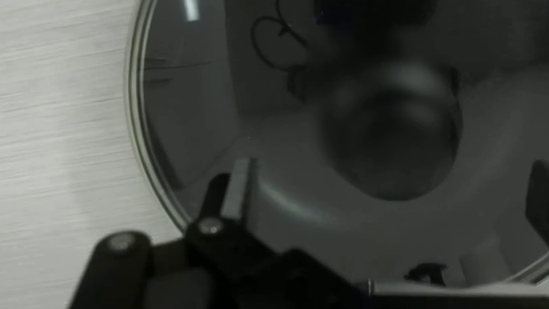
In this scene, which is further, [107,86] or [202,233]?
[107,86]

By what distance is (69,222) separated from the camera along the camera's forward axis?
0.405 meters

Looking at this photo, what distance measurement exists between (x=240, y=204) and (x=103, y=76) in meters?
0.266

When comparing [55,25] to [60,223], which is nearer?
[55,25]

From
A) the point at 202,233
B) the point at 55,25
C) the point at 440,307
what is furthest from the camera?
the point at 55,25

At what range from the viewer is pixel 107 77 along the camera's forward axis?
35.9 centimetres

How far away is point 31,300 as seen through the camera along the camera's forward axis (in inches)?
17.12

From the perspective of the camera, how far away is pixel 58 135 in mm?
379

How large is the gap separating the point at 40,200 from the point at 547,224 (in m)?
0.367

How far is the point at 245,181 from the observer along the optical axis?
0.457ft

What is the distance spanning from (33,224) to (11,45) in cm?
14.2

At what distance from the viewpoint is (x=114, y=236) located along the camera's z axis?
0.110 meters

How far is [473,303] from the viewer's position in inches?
3.72

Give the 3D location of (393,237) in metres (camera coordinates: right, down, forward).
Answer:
(0.086, 0.060, 0.356)

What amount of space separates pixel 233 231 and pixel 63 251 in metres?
0.344

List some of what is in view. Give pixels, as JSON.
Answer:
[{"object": "blurred knob", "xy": [395, 140]}, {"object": "lid", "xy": [513, 31]}]

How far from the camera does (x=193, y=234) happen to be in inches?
4.50

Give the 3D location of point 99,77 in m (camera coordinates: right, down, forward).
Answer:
(-0.126, -0.056, 0.360)
